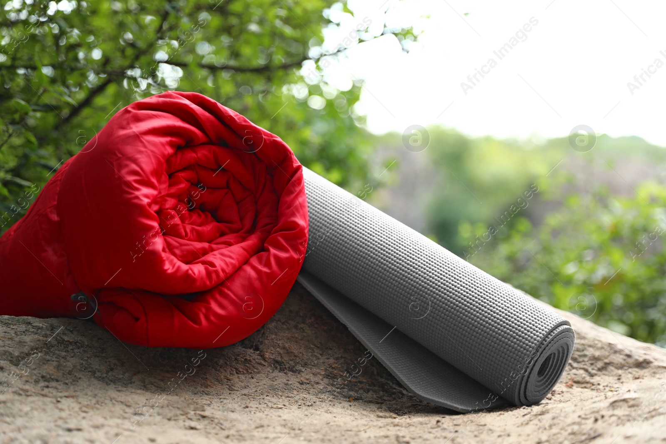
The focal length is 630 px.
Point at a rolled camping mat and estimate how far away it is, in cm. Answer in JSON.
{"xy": [429, 307], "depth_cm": 76.4}
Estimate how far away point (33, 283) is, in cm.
71.6
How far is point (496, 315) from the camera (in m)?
0.744
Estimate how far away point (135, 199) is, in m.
0.630
